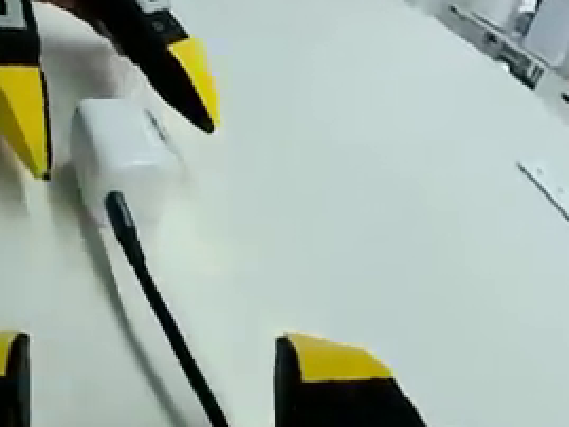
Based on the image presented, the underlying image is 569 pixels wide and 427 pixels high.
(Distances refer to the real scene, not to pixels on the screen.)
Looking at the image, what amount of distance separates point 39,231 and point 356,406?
5.43 inches

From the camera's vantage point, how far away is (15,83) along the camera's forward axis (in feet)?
0.50

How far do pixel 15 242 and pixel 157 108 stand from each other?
0.453ft

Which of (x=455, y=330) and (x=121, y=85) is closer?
(x=455, y=330)

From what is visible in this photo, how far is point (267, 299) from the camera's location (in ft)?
0.62

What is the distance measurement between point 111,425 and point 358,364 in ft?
0.25

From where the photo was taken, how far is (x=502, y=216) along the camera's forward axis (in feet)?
1.17

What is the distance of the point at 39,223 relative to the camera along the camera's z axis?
164 millimetres

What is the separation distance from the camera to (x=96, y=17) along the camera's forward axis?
226 millimetres

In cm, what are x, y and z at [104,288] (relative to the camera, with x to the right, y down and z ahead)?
(-6.6, 3.0, 15.8)

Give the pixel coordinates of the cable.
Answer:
(185,360)

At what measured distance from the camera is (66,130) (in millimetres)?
213

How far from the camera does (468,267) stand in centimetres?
27.5

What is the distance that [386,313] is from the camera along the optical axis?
21.4 cm

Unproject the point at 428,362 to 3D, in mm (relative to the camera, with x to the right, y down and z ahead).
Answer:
(72, 71, 201)

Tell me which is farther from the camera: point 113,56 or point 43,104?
point 113,56

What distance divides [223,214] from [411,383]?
12.1 centimetres

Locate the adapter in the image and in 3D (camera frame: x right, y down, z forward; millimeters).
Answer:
(121, 144), at (-64, -27, 169)

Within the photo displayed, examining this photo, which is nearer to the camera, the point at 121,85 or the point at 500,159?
the point at 121,85
